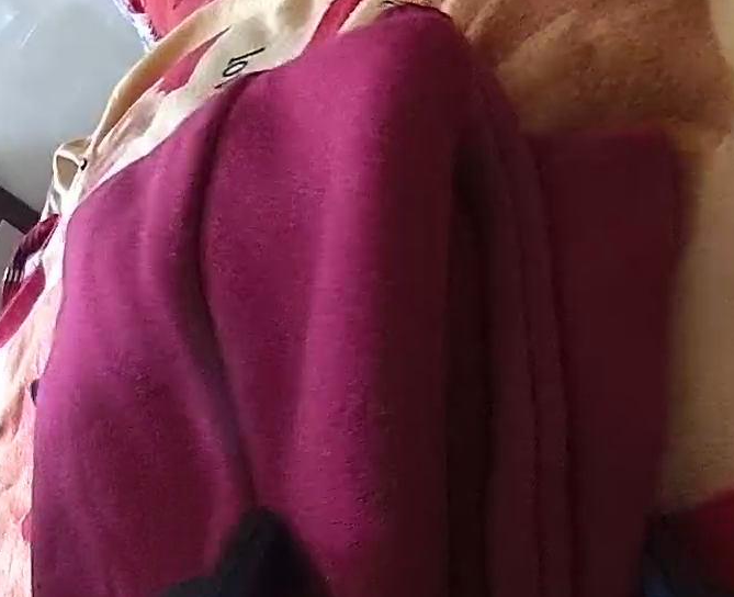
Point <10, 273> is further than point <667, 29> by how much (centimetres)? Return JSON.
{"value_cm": 53.3}
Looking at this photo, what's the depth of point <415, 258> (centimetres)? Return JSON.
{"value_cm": 11.0}
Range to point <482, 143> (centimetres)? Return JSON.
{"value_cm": 12.2}
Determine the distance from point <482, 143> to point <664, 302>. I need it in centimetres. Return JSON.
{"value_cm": 4.5}
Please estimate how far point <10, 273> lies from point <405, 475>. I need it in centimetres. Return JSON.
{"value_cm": 68.8}
